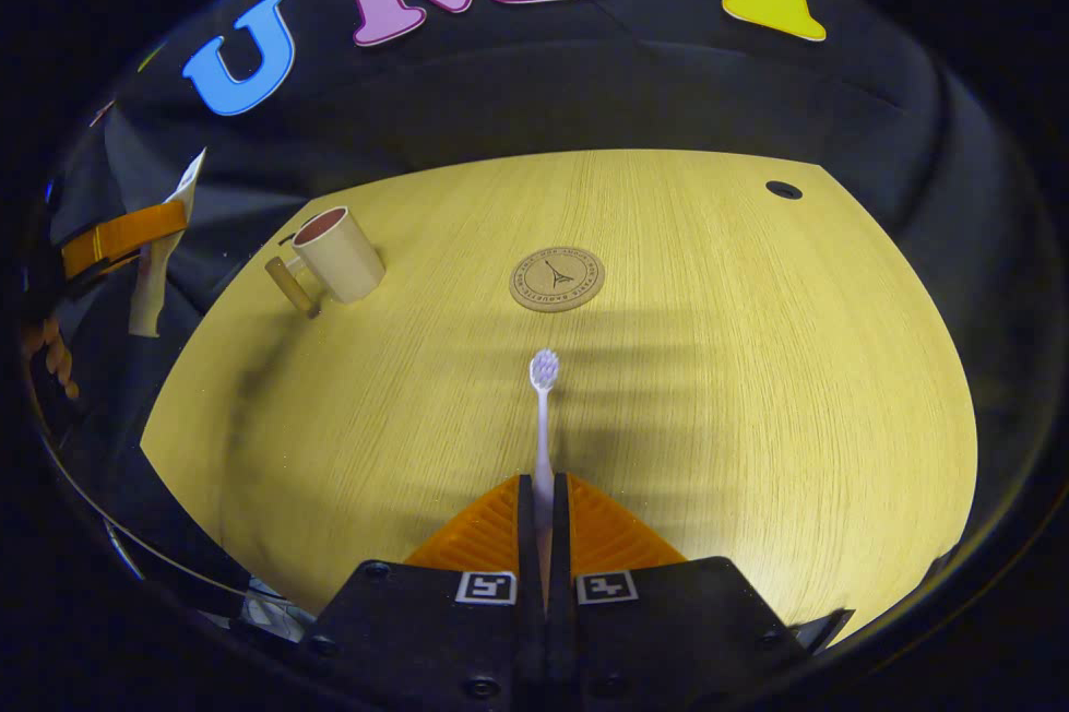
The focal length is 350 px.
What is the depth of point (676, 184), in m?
0.42
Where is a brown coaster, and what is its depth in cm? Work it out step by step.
Pixel: (558, 276)
Edge pixels: (510, 279), (602, 279)
Size in pixels = 602 − 510 = 92 px
Actual size ≈ 9.2 cm
Distance from the camera = focal length × actual size ÷ size in pixels = 350 × 9.2 ÷ 92 = 35.0 cm
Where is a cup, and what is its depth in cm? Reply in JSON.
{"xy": [335, 254], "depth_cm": 33.3}
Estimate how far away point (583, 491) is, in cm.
12.9
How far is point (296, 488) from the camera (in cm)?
24.2
